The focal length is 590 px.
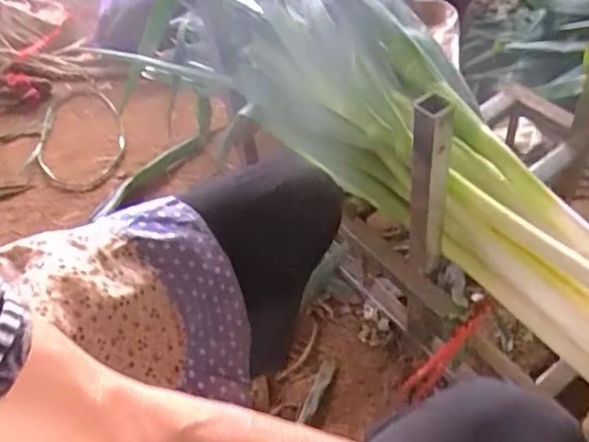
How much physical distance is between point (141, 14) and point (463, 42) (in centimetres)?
70.5

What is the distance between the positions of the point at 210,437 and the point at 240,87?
1.837 feet

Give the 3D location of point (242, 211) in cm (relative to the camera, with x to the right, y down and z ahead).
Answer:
(-7.0, -1.3, 78.6)

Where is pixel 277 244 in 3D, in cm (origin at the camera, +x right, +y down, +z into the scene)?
(-2.2, 3.0, 75.3)

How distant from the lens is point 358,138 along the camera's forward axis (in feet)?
2.227

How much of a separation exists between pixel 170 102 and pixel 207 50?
0.344 meters

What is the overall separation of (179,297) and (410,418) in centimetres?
21.5

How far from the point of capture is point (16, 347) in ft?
0.674

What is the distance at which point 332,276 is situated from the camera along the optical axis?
0.898 m

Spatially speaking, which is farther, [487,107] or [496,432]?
[487,107]

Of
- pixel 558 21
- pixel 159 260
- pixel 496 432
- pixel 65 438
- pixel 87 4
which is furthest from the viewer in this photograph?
pixel 87 4

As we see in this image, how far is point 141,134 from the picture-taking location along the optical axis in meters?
1.171

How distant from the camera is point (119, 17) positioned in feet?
4.481

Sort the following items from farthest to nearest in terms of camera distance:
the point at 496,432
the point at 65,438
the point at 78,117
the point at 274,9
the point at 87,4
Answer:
the point at 87,4, the point at 78,117, the point at 274,9, the point at 496,432, the point at 65,438

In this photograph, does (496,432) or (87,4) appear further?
(87,4)

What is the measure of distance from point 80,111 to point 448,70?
2.625 feet

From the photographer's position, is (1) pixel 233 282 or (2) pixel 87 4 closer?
(1) pixel 233 282

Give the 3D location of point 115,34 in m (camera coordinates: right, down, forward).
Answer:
(-0.429, -0.446, 1.384)

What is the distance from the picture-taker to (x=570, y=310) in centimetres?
53.6

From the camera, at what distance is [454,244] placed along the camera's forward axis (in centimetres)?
62.5

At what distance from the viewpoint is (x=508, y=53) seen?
1.113 m

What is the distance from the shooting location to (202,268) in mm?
466

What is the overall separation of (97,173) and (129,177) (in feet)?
0.235
